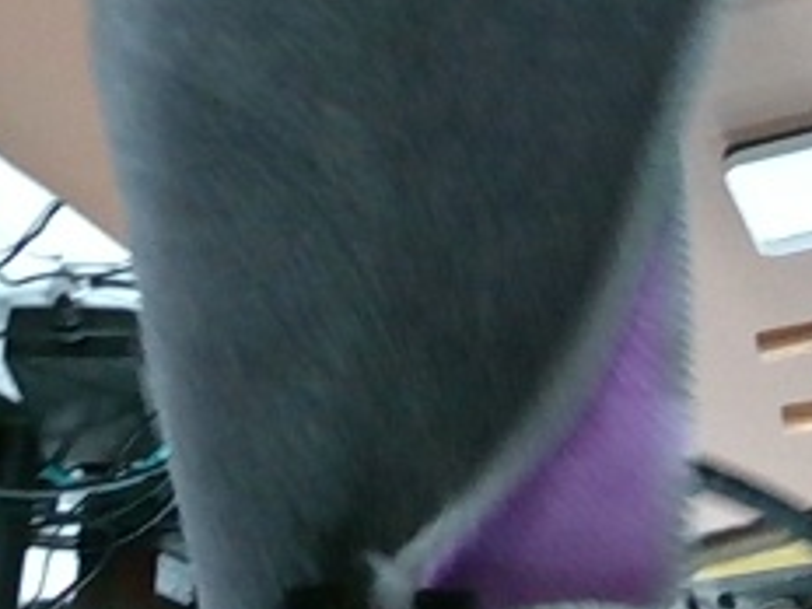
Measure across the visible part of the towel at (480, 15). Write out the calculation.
True size ≈ 9.1 cm
Endpoints: (92, 17), (712, 14)
Size in pixels = √((712 - 92)² + (17 - 14)²) = 620 px
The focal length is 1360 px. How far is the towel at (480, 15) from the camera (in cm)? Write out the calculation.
Distance = focal length × true size / size in pixels = 1360 × 9.1 / 620 = 20.0 cm
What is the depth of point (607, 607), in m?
0.166
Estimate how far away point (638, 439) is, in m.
0.171
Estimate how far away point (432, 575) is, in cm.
16.2
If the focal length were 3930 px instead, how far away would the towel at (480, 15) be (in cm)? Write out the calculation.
Distance = focal length × true size / size in pixels = 3930 × 9.1 / 620 = 57.7 cm
